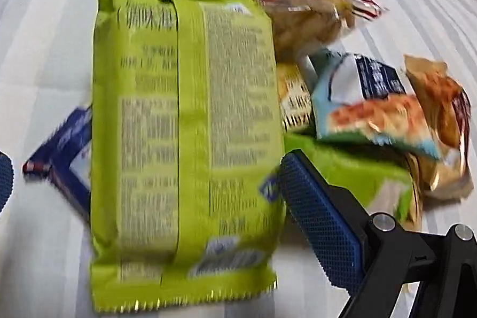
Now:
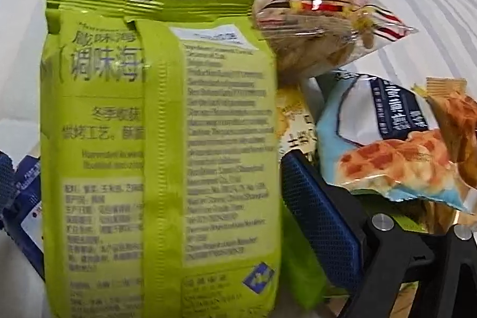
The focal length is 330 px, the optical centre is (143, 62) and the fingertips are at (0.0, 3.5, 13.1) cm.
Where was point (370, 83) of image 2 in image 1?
[356, 60]
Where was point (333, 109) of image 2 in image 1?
[325, 82]
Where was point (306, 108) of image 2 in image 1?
[302, 79]
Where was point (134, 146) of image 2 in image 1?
[171, 96]
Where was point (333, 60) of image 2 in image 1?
[322, 38]
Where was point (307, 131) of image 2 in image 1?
[303, 97]
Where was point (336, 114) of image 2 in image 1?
[327, 85]
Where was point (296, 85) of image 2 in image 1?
[293, 62]
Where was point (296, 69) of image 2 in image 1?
[292, 48]
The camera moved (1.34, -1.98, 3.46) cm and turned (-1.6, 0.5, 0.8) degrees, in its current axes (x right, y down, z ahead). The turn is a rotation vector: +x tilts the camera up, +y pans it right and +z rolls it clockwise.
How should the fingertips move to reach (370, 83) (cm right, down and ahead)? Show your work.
Match in image 1: (356, 60)
Lens distortion: too large to triangulate
Depth by eye ≈ 14.7 cm
Right of the camera ≈ 12.3 cm
Down from the camera ≈ 1.1 cm
Offset = (right, down, depth) - fingertips = (12.3, 1.1, 14.7) - (0.0, 3.5, 13.1) = (12.3, -2.4, 1.6) cm
Would closing now pinch that exact spot? no
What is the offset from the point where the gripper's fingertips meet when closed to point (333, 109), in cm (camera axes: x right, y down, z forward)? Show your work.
Match in image 1: (325, 82)
Lens distortion: too large to triangulate
Depth by eye ≈ 14.8 cm
Right of the camera ≈ 9.7 cm
Down from the camera ≈ 2.4 cm
Offset = (right, down, depth) - fingertips = (9.7, 2.4, 14.8) - (0.0, 3.5, 13.1) = (9.7, -1.1, 1.7) cm
Would closing now pinch that exact spot? no
